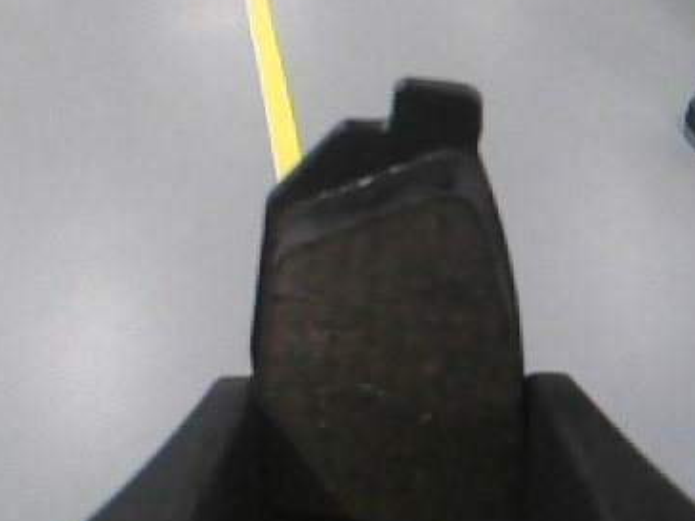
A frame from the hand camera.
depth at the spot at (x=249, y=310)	1.5m
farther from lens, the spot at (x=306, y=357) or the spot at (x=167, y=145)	The spot at (x=167, y=145)
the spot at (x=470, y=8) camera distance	2.3m
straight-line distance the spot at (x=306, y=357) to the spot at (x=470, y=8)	2.3m
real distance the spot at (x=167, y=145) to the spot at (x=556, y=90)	0.8m
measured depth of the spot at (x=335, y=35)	2.2m
